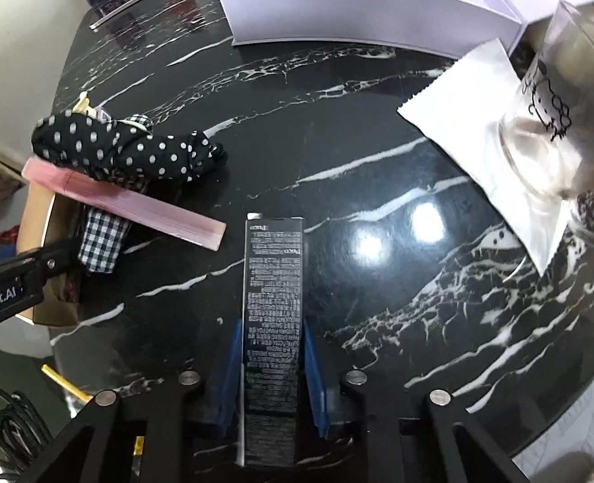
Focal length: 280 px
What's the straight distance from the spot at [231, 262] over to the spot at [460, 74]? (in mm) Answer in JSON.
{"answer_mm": 199}
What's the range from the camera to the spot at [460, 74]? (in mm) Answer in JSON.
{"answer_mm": 147}
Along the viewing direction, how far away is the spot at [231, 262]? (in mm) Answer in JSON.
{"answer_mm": 138}
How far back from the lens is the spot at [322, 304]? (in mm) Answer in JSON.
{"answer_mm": 130}
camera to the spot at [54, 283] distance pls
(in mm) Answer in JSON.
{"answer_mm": 114}
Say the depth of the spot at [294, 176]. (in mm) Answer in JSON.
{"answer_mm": 146}
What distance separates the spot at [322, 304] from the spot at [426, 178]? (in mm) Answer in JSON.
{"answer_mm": 88}
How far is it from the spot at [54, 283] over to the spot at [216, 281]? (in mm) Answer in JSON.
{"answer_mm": 100}
